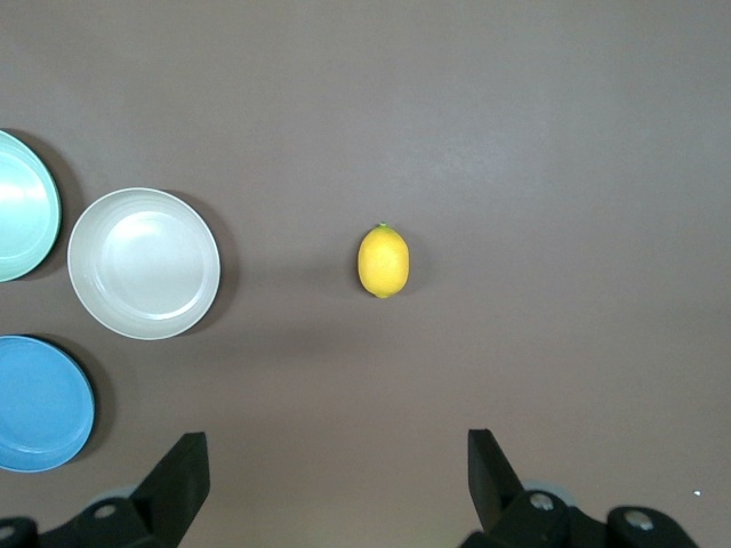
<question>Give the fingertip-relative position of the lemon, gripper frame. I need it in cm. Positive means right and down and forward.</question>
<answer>+3.3, -4.7, +36.8</answer>
